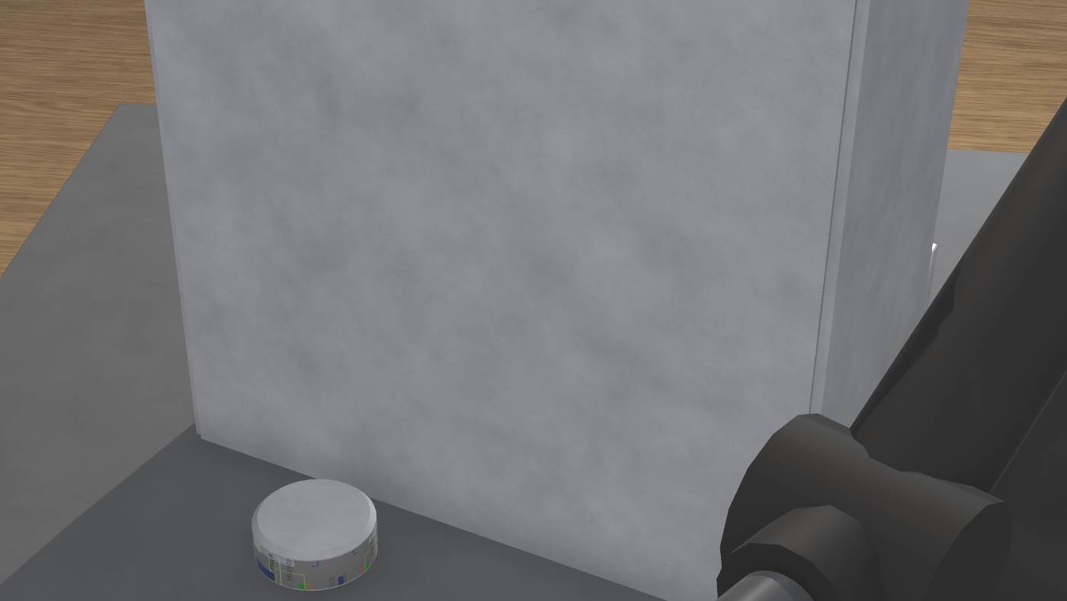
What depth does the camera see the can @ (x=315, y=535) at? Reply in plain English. I'd estimate 117.8 cm.
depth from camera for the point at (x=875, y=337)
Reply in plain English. The depth is 113.0 cm.
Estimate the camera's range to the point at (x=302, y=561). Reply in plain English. The camera is 116.4 cm from the point at (x=302, y=561).
